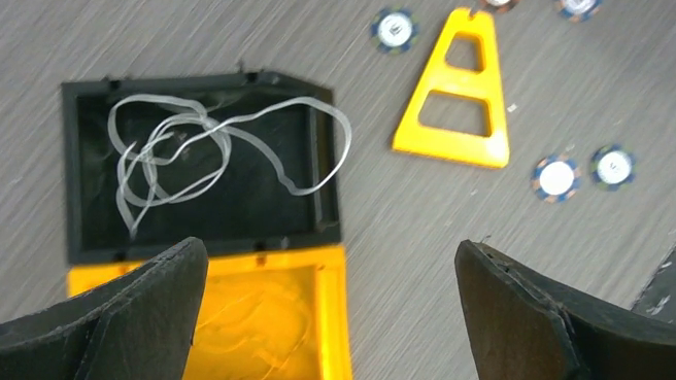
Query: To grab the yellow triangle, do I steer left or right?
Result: Right.
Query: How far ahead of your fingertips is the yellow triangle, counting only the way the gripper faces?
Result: About 22.6 centimeters.
